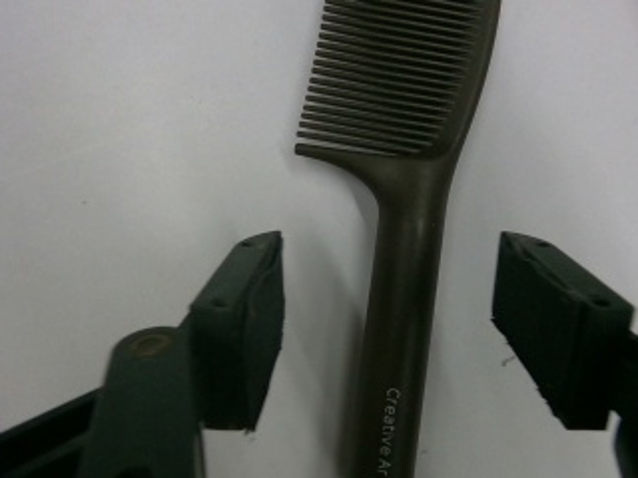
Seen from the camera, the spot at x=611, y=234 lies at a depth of fourteen centimetres.
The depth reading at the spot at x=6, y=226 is twelve centimetres.
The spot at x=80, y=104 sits twelve centimetres from the camera.
